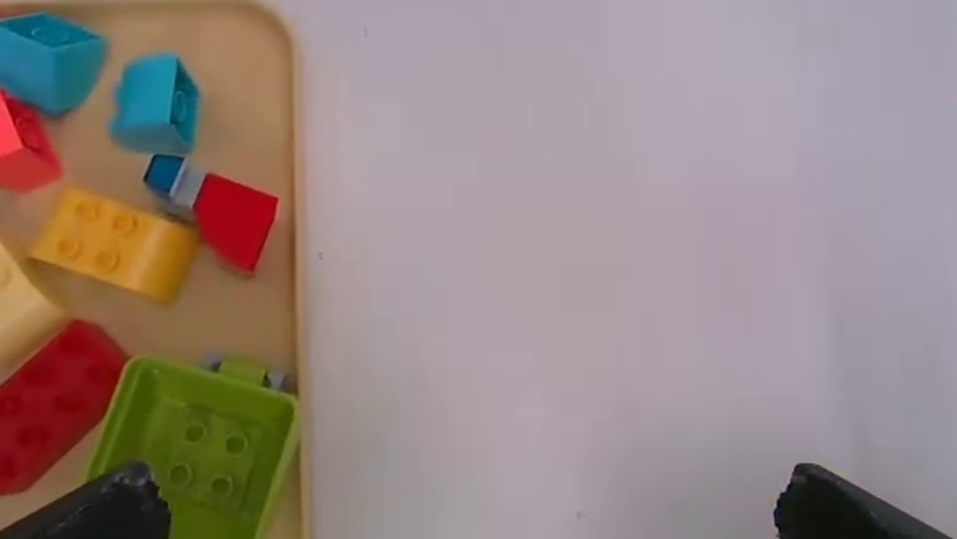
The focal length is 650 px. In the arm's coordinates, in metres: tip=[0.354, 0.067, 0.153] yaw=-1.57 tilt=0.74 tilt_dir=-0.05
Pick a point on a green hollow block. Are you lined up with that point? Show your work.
Green hollow block: at (214, 434)
Spot straight below the gripper: (449, 470)
Offset right in the picture ≈ -0.091 m
Offset up in the picture ≈ 0.015 m
Picture right, in the arm's axes = (cos(yaw), sin(yaw)) = (cos(-1.57), sin(-1.57)) = (0.001, -1.000)
Picture up, in the arm's axes = (-sin(yaw), cos(yaw)) = (1.000, 0.001)
Move = offset right * picture right + offset up * picture up = -0.091 * (0.001, -1.000) + 0.015 * (1.000, 0.001) = (0.015, 0.091) m
New position = tip + move = (0.354, 0.067) + (0.015, 0.091) = (0.369, 0.158) m
Length of the move = sqrt(0.015^2 + 0.091^2) = 0.092 m
Lined up (within 0.02 m)? 0.092 >= 0.02, so no
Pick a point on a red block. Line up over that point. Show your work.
Red block: at (53, 399)
Spot straight below the gripper: (449, 470)
Offset right in the picture ≈ -0.156 m
Offset up in the picture ≈ 0.028 m
Picture right, in the arm's axes = (cos(yaw), sin(yaw)) = (cos(-1.57), sin(-1.57)) = (0.001, -1.000)
Picture up, in the arm's axes = (-sin(yaw), cos(yaw)) = (1.000, 0.001)
Move = offset right * picture right + offset up * picture up = -0.156 * (0.001, -1.000) + 0.028 * (1.000, 0.001) = (0.028, 0.156) m
New position = tip + move = (0.354, 0.067) + (0.028, 0.156) = (0.382, 0.223) m
Length of the move = sqrt(0.028^2 + 0.156^2) = 0.158 m
Lined up before the move (within 0.02 m)? 0.158 >= 0.02, so no
